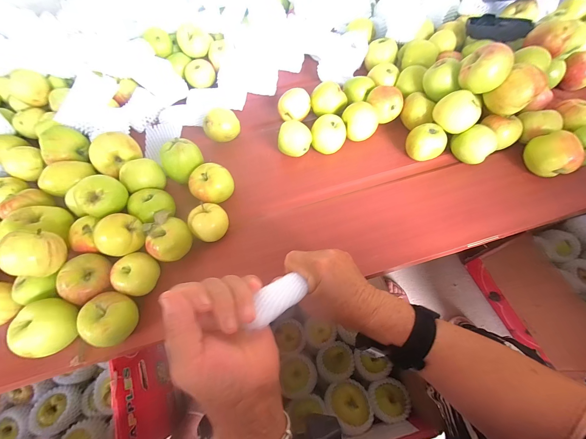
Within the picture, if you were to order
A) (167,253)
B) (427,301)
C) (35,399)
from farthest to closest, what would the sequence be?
(427,301) → (35,399) → (167,253)

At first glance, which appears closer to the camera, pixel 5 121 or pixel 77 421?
pixel 5 121

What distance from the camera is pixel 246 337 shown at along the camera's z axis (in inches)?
8.23

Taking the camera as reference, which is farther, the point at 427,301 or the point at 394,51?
the point at 427,301

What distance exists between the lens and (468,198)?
484mm

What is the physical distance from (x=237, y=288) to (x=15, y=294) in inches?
13.50

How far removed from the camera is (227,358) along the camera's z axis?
0.592 ft

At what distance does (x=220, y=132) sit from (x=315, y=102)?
0.19 m

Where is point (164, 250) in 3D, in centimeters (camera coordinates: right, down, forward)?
(-17.7, 4.3, 35.0)

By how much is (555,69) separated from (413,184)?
0.34 m

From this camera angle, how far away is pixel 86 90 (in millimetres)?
484

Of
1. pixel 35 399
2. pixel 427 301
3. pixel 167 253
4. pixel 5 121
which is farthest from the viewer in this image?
pixel 427 301

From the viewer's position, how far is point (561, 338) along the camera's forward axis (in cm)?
51.5

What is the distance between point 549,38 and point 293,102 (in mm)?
448

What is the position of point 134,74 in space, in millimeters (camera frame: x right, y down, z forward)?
(-317, -292, 510)

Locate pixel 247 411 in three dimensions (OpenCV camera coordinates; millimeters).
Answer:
(-32, 137, 181)

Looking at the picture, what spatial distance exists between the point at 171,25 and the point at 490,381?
81.4cm

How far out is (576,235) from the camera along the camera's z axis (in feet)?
1.99

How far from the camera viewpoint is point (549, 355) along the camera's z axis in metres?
0.54

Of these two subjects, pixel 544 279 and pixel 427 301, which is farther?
pixel 427 301

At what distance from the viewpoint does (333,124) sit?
1.441 ft

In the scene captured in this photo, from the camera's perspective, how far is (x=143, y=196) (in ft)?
1.27

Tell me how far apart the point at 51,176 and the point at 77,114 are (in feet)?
0.47
